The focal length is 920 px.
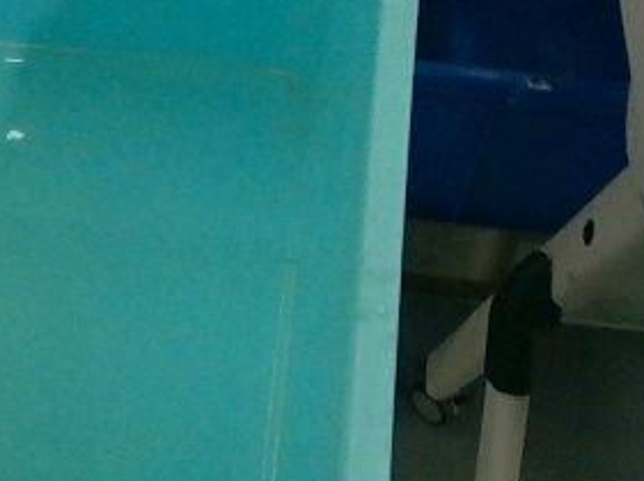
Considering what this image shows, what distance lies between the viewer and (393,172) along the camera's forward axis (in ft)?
0.274

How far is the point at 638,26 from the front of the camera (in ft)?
1.314

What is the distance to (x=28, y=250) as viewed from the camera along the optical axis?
0.188 meters

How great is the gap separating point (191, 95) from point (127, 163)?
22 millimetres

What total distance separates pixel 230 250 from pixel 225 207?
1.0cm

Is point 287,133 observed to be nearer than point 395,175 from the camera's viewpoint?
No

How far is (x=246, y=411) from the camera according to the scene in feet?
0.585

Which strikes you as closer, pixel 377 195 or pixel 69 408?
pixel 377 195

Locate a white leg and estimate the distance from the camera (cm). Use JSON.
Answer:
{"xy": [496, 468], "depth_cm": 65.7}

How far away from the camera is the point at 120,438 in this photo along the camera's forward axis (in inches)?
6.81

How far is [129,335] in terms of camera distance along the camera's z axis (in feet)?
0.600

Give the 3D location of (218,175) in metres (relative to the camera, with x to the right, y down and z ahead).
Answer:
(-0.022, -0.014, 0.200)

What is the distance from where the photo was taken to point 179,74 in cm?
21.0

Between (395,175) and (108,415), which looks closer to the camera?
(395,175)

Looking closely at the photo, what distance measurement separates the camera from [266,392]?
181 millimetres

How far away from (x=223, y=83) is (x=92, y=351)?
68mm

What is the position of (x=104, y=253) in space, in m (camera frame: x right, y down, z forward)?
(-0.045, 0.003, 0.190)

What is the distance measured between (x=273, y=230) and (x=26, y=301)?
0.053 meters
